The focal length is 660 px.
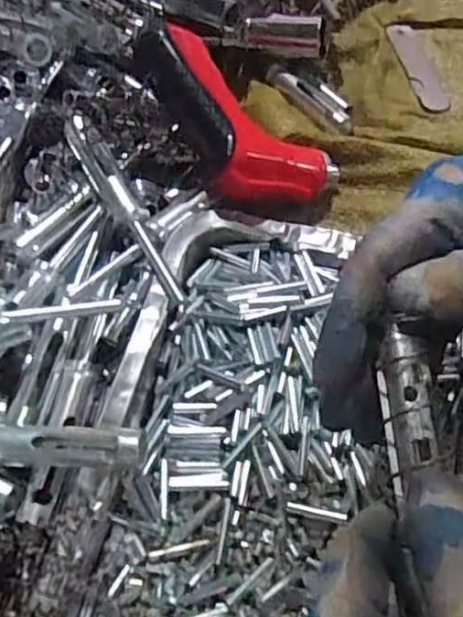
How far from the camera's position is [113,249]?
1.244 feet

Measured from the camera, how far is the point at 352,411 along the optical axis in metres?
0.229

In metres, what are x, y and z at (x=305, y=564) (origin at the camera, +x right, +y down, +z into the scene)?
(0.034, 0.113, 0.306)

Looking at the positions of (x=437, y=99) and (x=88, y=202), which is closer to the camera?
(x=88, y=202)

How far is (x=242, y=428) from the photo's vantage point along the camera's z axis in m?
0.323

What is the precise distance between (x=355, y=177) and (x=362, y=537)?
9.69 inches

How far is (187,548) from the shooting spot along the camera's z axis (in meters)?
0.308

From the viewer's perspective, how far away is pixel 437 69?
1.419 feet

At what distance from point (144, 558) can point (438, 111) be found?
0.318 m

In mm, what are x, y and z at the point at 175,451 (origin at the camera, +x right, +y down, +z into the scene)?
(-26, 67, 326)

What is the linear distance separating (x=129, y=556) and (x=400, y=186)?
0.248 m

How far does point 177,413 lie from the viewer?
1.084ft

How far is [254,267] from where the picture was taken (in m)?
0.361

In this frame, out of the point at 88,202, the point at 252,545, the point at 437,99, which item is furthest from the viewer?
the point at 437,99

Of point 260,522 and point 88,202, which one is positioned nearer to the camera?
point 260,522

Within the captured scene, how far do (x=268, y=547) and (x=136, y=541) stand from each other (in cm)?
6.0

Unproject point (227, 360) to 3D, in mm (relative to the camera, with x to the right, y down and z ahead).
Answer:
(-1, 25, 336)

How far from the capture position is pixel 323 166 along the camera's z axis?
38.2cm

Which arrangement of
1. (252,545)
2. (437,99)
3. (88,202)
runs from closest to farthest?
(252,545) → (88,202) → (437,99)

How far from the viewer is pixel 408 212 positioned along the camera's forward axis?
225mm

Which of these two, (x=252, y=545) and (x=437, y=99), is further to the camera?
(x=437, y=99)

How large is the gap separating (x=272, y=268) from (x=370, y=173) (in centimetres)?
9.2
